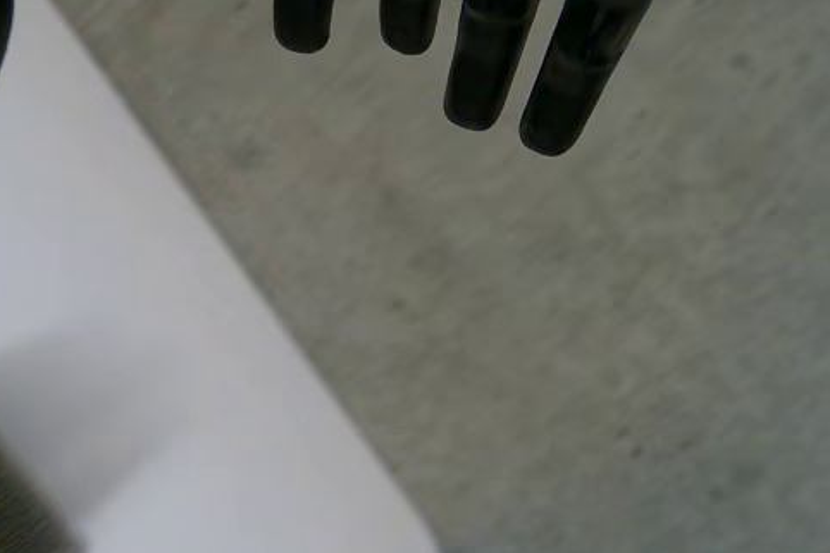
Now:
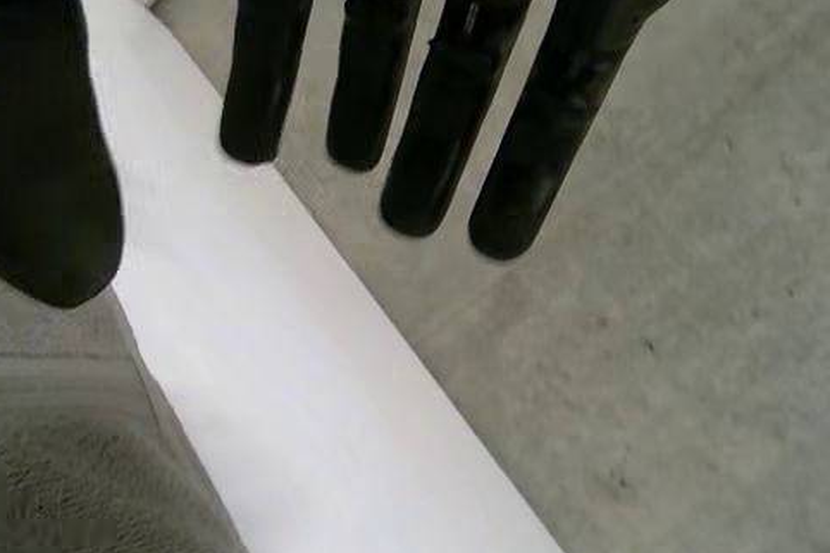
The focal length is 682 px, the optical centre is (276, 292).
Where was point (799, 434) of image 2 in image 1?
[380, 100]
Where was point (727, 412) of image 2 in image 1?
[332, 84]
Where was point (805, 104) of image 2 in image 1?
out of view
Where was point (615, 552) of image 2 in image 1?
[244, 212]
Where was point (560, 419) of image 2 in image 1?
[204, 98]
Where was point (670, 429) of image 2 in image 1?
[289, 102]
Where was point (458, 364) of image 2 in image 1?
[119, 49]
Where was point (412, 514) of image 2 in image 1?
[17, 148]
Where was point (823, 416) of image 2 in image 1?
[398, 82]
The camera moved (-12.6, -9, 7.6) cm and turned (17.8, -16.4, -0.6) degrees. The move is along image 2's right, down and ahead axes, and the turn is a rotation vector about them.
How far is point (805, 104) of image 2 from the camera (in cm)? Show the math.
Same point in image 1: out of view, so can't triangulate
Estimated depth ≈ 51.5 cm
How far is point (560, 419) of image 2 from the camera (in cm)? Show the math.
Same point in image 1: (204, 98)
Lens distortion: small
Corrected for the turn = (204, 98) rotated by (-17.8, 16.4, 0.6) degrees = (402, 316)
Disparity in x = 402 - 560 = -158 px
Pixels from centre = 402 - 276 = 126 px
Depth = (focal length · move right - pixels from centre · move ahead) / disparity = (682 · (-12.6) - 126 · 7.6) / (-158) = (-8593.2 - 957.6) / (-158) = -9550.8 / (-158) = 60.4 cm
